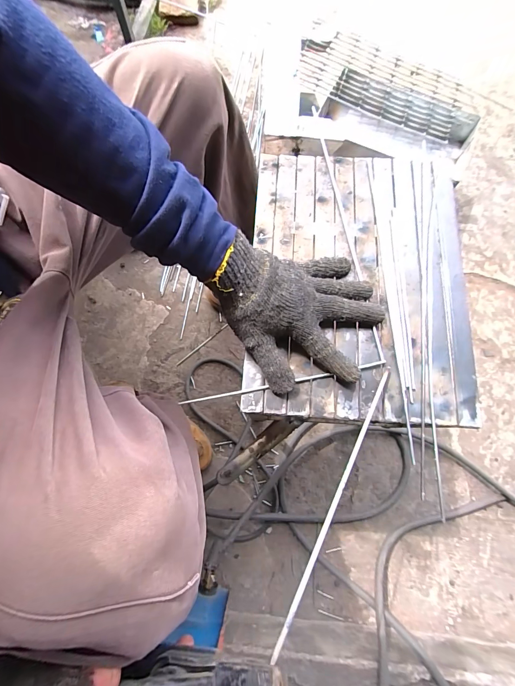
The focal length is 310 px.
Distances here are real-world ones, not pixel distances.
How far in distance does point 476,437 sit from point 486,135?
918 millimetres

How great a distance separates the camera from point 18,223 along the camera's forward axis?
0.34 meters

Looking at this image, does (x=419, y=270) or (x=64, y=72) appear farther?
(x=419, y=270)

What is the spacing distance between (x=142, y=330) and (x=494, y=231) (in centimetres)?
98.5

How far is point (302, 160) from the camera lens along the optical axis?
1.368 feet

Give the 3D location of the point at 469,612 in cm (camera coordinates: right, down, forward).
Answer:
(41.5, 52.9, 60.1)

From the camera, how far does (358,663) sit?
1.649 ft

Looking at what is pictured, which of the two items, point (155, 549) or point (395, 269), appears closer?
point (155, 549)

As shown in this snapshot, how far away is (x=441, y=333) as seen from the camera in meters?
0.35

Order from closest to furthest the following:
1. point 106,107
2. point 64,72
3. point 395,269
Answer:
point 64,72, point 106,107, point 395,269

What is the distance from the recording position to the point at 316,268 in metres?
0.35

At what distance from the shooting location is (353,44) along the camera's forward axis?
2.505 feet

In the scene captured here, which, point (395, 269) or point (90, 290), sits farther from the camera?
point (90, 290)

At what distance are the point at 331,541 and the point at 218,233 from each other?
2.177 feet

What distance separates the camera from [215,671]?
0.20m

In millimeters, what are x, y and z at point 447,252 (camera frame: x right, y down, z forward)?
(234, -112, 376)

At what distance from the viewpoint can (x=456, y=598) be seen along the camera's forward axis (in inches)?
24.01

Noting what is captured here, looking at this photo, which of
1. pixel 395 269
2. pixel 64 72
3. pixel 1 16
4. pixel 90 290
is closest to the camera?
pixel 1 16

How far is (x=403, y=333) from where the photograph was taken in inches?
13.73

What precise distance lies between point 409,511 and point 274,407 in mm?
534

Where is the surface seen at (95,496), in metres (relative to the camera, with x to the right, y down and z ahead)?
(-0.083, 0.079, 0.157)

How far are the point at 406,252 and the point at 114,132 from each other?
0.33 metres

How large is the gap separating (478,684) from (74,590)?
2.319 ft
